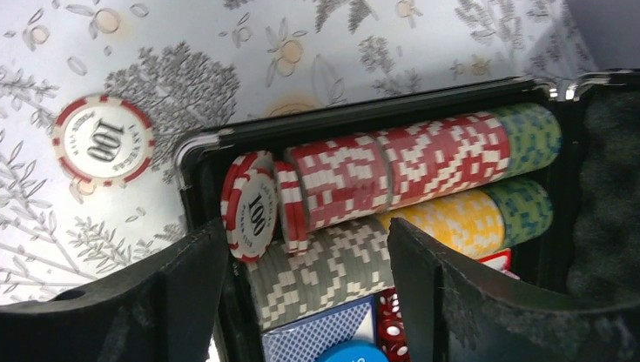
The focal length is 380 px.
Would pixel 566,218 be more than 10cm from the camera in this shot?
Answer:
Yes
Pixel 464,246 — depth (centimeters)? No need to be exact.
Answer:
Estimated at 20cm.
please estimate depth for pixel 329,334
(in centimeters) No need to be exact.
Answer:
20cm or so.
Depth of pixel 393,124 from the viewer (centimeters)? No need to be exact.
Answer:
Maybe 18cm.
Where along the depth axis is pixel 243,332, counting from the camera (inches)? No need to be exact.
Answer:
7in.
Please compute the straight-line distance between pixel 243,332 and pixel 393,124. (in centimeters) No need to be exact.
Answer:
About 12cm apart.
